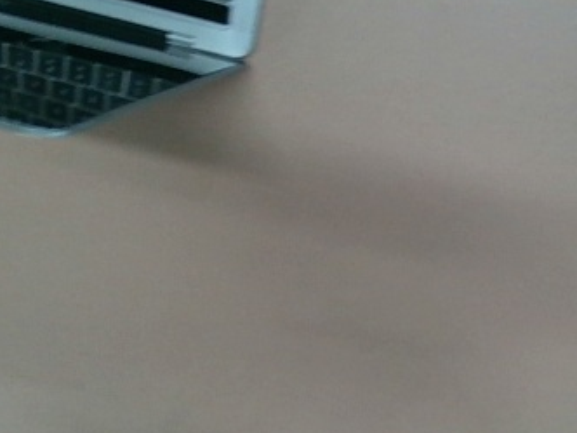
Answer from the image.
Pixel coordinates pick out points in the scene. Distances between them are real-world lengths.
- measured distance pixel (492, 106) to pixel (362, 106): 7.6 centimeters.
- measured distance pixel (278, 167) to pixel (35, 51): 15.7 centimeters.
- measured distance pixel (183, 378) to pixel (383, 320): 15.4 centimeters.
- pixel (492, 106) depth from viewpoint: 38.8 centimeters.
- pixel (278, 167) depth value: 42.8 centimeters.
